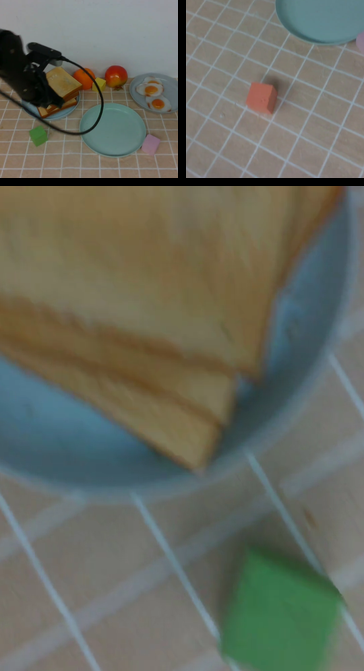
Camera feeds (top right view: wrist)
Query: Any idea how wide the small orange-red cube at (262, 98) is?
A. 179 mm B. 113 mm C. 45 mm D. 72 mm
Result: C
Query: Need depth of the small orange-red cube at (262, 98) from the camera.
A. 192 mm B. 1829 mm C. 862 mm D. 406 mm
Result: D
